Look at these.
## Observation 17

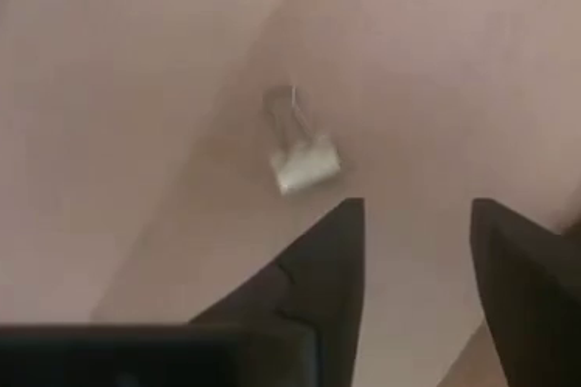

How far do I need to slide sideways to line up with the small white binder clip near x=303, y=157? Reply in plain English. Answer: In the left-right direction, the small white binder clip near x=303, y=157 is displaced from the claw by 1.0 inches left.
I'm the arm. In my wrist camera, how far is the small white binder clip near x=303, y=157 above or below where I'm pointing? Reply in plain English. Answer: The tool-frame vertical offset from the gripper line to the small white binder clip near x=303, y=157 comes out to 0.3 inches up.
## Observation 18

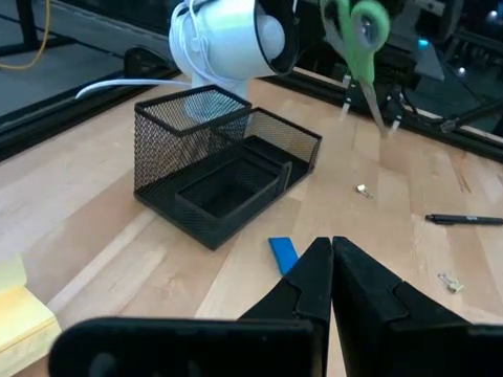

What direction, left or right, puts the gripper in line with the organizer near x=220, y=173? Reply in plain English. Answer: The organizer near x=220, y=173 lies to the gripper's left.
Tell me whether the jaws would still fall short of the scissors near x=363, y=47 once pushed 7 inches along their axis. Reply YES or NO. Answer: YES.
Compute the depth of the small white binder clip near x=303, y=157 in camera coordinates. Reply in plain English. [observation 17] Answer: Along the camera's viewing axis, the small white binder clip near x=303, y=157 is 4.9 inches out.
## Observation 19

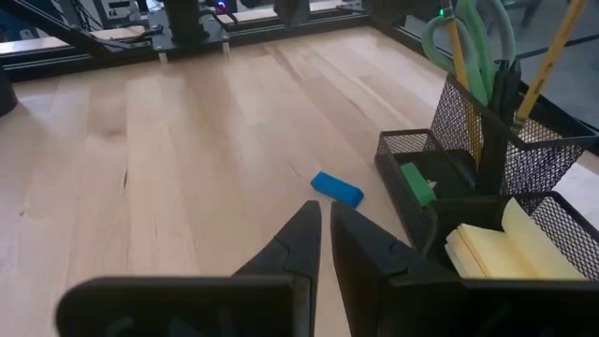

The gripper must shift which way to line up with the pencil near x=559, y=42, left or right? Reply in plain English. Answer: To center on the pencil near x=559, y=42, the arm must translate right.
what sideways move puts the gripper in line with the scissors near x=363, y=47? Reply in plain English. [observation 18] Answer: The lateral offset of the scissors near x=363, y=47 from the gripper fingertips is 2.1 inches right.
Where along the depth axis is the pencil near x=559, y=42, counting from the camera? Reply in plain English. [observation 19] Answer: The pencil near x=559, y=42 lies at roughly 7.8 inches from the camera.
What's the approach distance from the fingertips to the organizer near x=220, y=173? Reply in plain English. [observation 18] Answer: Looking down the gripper's axis, the fingertips are behind the organizer near x=220, y=173 by 9.9 inches.
